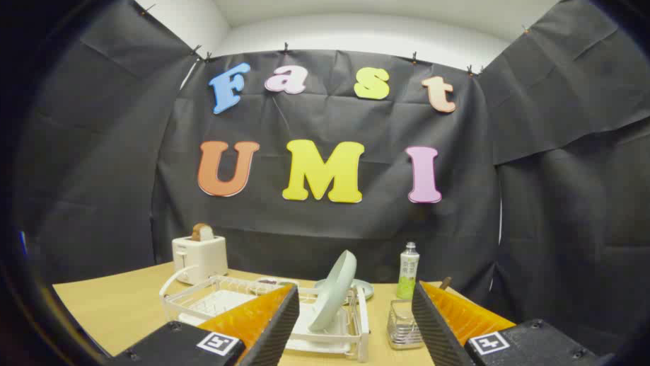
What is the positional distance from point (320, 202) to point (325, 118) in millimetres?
464

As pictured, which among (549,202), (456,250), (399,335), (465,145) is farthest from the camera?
(465,145)

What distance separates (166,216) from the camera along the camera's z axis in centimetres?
95.1

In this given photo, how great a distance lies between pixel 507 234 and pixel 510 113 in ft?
2.316

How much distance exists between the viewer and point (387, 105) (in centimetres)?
110.1

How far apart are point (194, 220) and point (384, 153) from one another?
98.8 centimetres

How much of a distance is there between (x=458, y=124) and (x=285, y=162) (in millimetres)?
909

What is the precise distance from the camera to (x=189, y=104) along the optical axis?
3.523 feet

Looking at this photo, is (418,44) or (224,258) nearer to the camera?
(224,258)

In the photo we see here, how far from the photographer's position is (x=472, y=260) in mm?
875

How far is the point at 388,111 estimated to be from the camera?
1.096 meters

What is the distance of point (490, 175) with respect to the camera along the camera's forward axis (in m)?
0.937

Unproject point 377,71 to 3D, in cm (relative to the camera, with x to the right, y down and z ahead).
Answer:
(27.4, -75.1, 114.8)

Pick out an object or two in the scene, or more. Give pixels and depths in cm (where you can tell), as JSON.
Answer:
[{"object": "white toaster", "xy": [200, 255], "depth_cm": 59.2}, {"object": "brown spoon handle", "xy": [445, 282]}, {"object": "pale green plate", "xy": [335, 289]}, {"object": "green-and-white bottle", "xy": [407, 271], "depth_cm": 63.0}, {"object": "white dish rack", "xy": [221, 299], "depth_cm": 48.5}, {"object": "small wire basket", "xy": [403, 326]}]

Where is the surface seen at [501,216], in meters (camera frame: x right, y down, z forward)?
(0.873, 0.178, 0.873)

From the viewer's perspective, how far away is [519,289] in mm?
613

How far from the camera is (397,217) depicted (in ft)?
3.176

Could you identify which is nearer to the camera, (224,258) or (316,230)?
(224,258)
